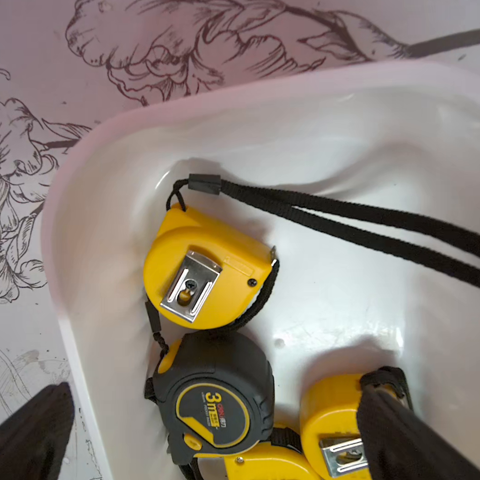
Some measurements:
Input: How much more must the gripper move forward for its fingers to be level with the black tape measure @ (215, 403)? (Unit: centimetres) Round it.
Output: 4 centimetres.
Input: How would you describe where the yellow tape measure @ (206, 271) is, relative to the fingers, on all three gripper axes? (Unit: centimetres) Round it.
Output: Left: 1 centimetre, then up: 1 centimetre, then forward: 6 centimetres.
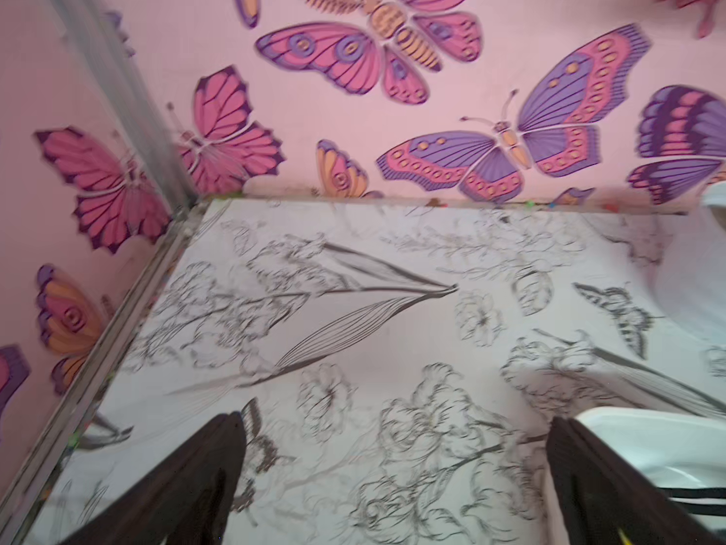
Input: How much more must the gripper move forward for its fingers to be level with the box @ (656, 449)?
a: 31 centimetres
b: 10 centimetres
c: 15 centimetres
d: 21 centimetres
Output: b
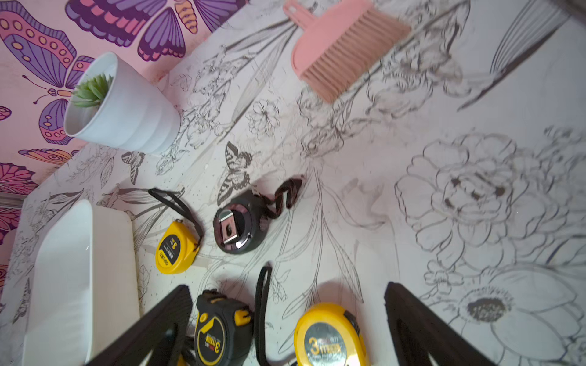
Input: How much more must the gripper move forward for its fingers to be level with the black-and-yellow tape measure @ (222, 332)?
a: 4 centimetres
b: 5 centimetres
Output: b
